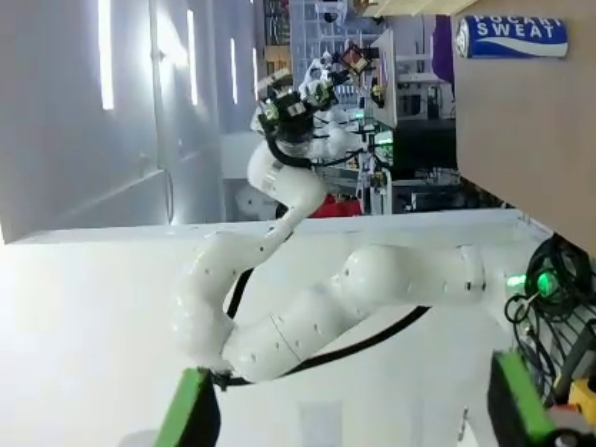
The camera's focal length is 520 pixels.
Q: Depth estimate for the blue can at x=512, y=36, please. Tell me briefly.
A: The distance between the lens and the blue can at x=512, y=36 is 0.53 m.
Q: Depth estimate for pixel x=438, y=190, please. Tell me briefly.
A: The distance between the lens and pixel x=438, y=190 is 3.82 m.
Q: Depth estimate for pixel x=538, y=309, please. Tell me briefly.
A: The distance between the lens and pixel x=538, y=309 is 0.82 m.
Q: Depth estimate for pixel x=212, y=16, please. Tell me briefly.
A: The distance between the lens and pixel x=212, y=16 is 4.82 m.
Q: Depth estimate for pixel x=585, y=47, please. Tell me briefly.
A: The distance between the lens and pixel x=585, y=47 is 0.49 m.
